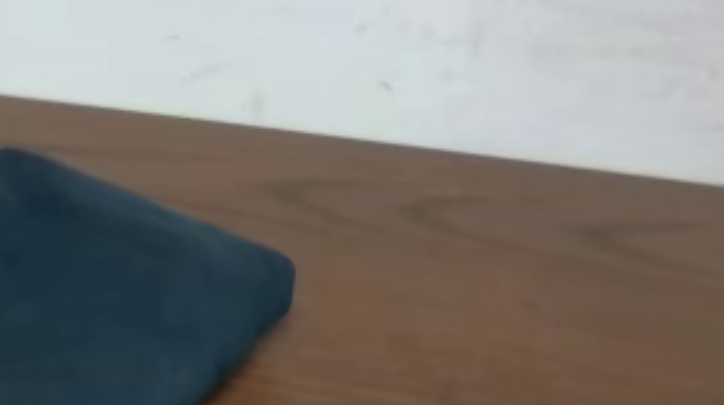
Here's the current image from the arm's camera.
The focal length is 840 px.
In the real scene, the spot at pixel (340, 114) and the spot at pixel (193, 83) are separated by 11.0 cm, point to point.
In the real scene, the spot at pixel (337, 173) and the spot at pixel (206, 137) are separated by 10.0 cm, point to point.
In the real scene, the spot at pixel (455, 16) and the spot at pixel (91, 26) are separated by 25.7 cm, point to point.
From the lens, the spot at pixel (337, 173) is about 57.1 cm away.
